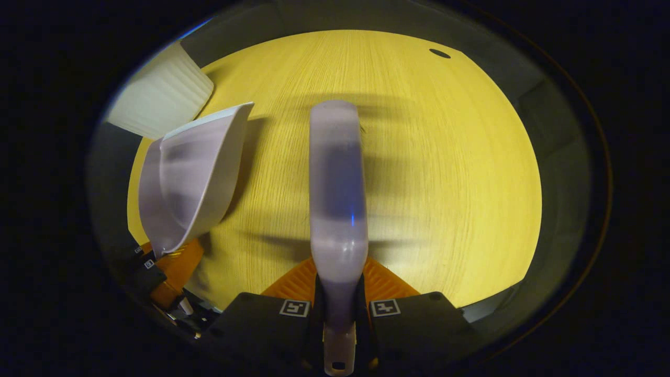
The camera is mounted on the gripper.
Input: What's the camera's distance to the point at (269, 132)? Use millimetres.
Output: 177 mm
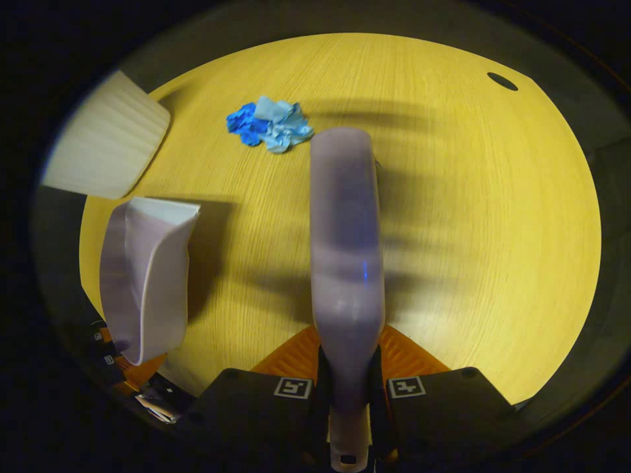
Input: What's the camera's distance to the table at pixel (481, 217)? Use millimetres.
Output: 117 mm
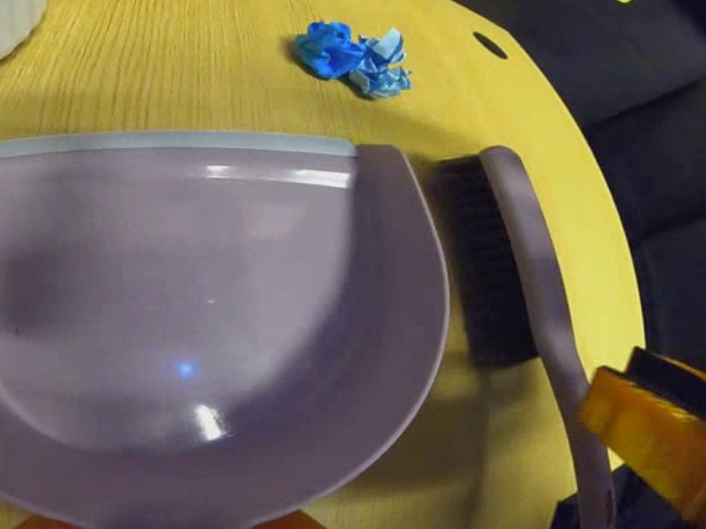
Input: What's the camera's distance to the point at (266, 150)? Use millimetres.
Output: 142 mm
